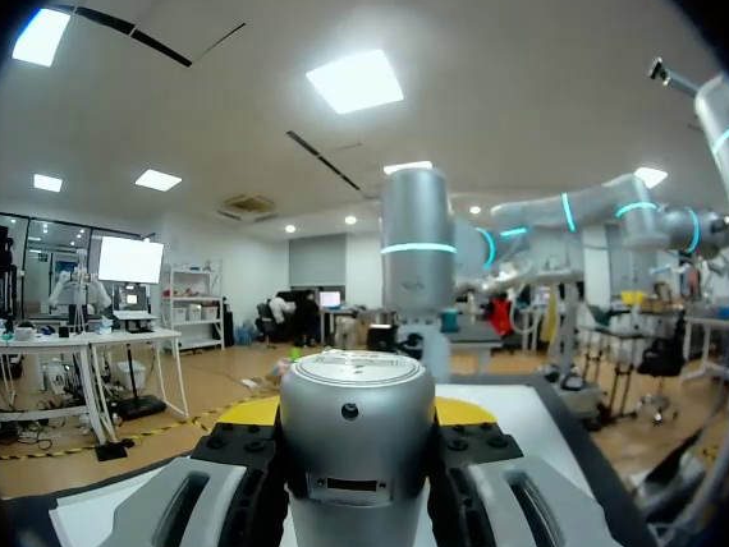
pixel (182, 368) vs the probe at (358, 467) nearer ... the probe at (358, 467)
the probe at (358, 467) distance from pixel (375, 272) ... 5.27 meters
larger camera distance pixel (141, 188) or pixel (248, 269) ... pixel (248, 269)
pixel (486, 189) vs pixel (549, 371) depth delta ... 1.78 meters
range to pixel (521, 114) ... 1.91 meters
